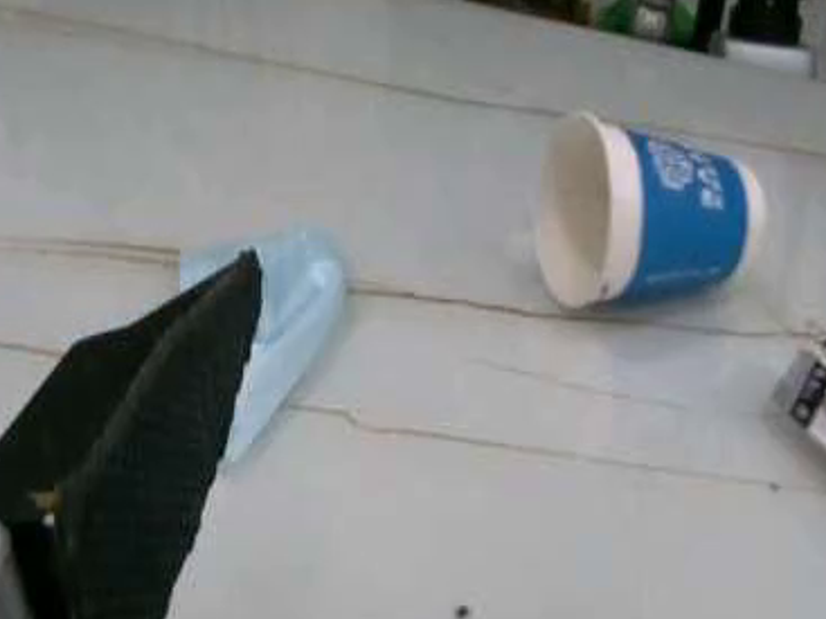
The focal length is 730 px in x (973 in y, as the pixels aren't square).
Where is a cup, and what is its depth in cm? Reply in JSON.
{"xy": [647, 217], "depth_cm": 38.5}
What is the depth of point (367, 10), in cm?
87.8
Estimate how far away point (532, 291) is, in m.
0.434
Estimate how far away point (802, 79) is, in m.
0.843
